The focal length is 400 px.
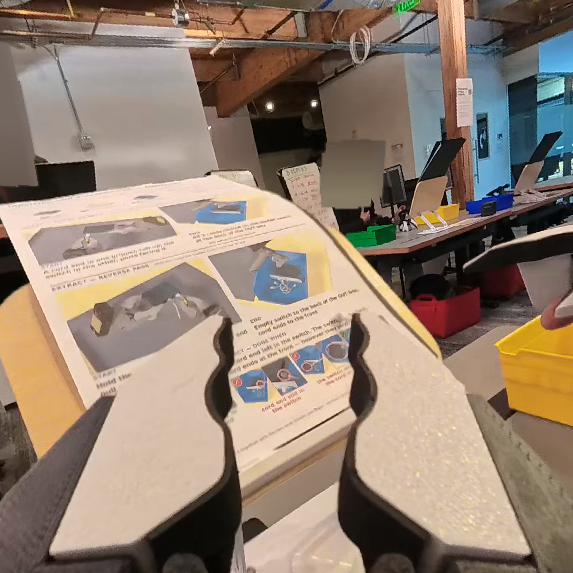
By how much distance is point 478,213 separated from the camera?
333.0cm

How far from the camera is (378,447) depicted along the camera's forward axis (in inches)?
2.89

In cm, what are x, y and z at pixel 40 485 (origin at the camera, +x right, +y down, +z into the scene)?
(-4.4, 3.6, 6.6)

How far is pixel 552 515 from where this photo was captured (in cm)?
6.0

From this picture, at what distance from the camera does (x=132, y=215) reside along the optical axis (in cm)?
44.5

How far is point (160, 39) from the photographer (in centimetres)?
444.3

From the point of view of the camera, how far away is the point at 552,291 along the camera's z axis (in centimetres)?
30.3

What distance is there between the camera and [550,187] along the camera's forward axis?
4064 mm

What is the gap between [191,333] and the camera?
0.114 metres

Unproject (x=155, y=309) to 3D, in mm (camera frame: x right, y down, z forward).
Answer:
(-109, 24, 333)

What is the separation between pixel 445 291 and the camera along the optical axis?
2.911 m

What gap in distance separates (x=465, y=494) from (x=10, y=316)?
1.102ft

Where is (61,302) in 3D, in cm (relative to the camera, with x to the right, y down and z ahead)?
(-17.6, 1.7, 31.6)
